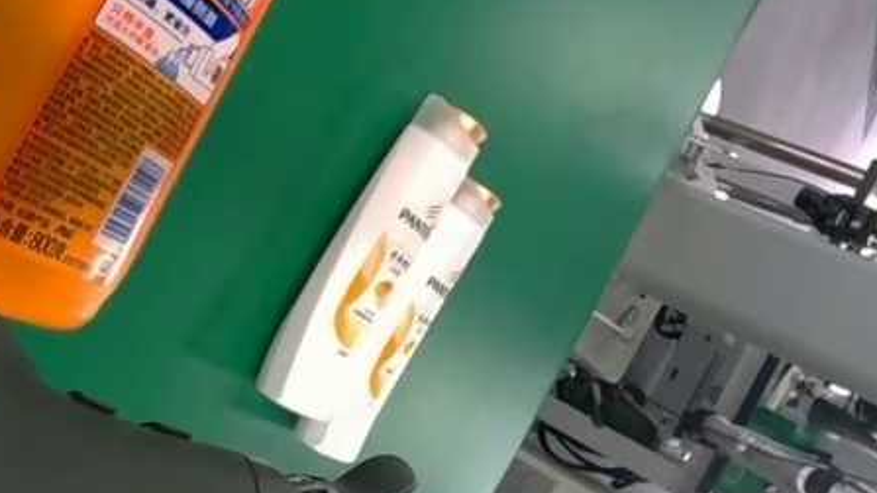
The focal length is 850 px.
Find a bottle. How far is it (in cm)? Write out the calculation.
Location: (352, 289)
Edge pixels: (285, 406), (458, 109)
Apparent span = √((458 − 285)² + (406 − 109)²) = 344 px
True span ≈ 19.1 cm
Depth = focal length × true span ÷ apparent span = 850 × 19.1 ÷ 344 = 47.2 cm
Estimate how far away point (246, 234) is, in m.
0.417
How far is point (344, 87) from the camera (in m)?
0.431
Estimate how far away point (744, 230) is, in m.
1.806
